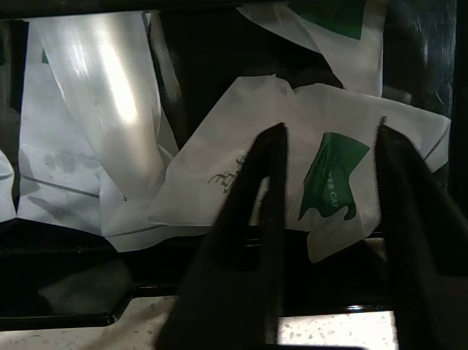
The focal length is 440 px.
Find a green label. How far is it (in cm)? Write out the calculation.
Position in the image: (341, 151)
Opposite edges: (326, 217), (342, 135)
Size in the image = √((342 - 326)² + (217 - 135)²) = 84 px
Physical size ≈ 2.8 cm
Distance from the camera = focal length × physical size / size in the image = 440 × 2.8 / 84 = 14.7 cm
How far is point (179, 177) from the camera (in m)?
0.148
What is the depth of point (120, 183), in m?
0.144
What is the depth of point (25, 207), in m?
0.169
